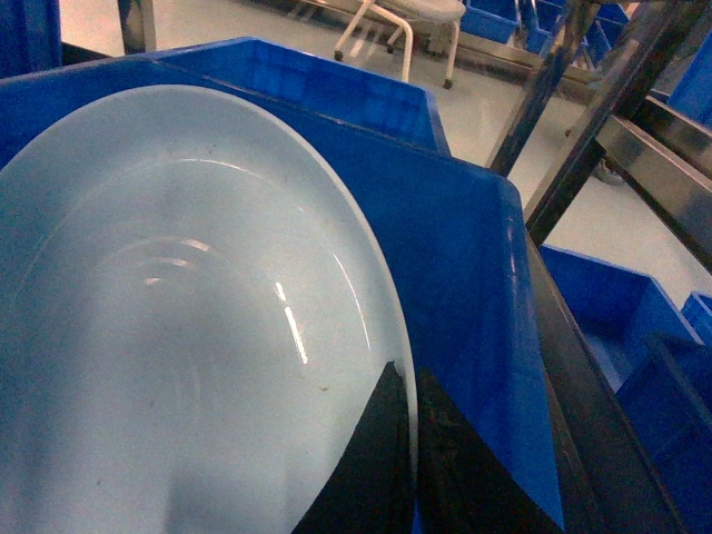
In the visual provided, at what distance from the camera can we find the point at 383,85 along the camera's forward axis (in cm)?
76.9

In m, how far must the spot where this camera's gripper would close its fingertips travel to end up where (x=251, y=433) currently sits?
0.043

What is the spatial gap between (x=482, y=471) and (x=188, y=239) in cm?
10.5

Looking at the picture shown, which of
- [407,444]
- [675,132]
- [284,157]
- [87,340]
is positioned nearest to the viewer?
[407,444]

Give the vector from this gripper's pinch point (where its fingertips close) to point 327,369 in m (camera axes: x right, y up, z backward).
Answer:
(-0.018, 0.000, -0.010)

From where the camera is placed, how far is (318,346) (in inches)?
4.46

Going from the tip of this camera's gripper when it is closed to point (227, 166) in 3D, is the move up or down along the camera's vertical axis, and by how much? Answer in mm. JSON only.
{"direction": "up", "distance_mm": 54}

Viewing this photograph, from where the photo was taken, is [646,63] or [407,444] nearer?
[407,444]

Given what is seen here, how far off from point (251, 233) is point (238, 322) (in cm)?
2.5

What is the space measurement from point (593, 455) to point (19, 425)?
39.7 cm

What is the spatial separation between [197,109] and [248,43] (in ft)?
2.285

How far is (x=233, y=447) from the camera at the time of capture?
0.375 feet

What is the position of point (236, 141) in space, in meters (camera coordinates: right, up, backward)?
(-0.034, 0.036, -0.120)

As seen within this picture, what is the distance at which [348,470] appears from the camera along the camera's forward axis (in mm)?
69

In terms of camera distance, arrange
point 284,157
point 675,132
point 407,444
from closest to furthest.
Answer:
point 407,444 < point 284,157 < point 675,132

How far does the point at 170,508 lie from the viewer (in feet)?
0.373

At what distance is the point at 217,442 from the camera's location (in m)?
0.116

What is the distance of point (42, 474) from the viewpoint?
4.98 inches

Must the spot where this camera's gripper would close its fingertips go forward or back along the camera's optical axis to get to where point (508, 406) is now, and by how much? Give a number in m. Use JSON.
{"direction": "forward", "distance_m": 0.058}

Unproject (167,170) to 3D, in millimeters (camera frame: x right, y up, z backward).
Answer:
(-59, 32, -133)

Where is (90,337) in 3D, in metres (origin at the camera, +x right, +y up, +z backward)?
(-0.084, -0.019, -0.137)

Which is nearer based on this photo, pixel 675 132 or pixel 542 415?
pixel 542 415

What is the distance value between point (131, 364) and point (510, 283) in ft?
0.574

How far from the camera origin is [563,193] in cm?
78.5

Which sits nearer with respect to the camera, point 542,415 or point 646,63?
point 542,415

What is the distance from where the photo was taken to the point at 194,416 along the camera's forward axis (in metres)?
0.120

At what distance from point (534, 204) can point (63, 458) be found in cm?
82.1
